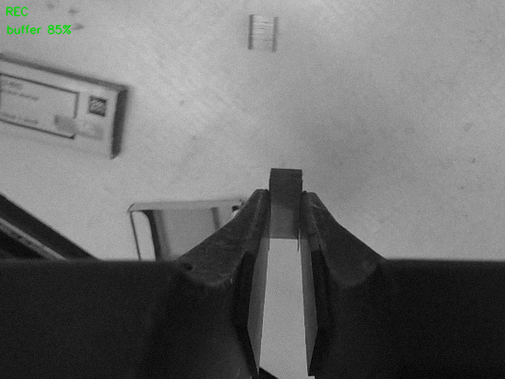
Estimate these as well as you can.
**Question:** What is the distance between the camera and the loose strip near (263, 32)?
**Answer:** About 19.1 cm.

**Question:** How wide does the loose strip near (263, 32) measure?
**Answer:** About 1.4 cm.

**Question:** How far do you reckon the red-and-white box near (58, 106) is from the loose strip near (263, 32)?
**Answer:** About 11.3 cm.

